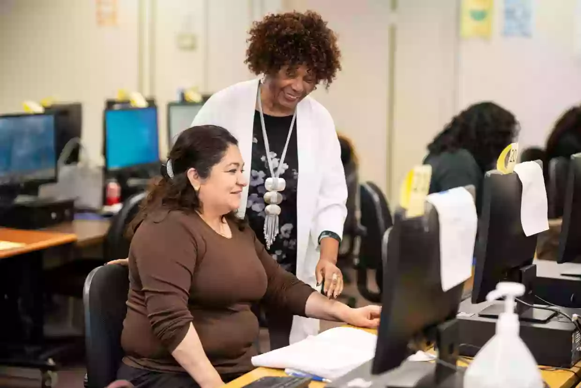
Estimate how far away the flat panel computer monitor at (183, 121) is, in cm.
531.6
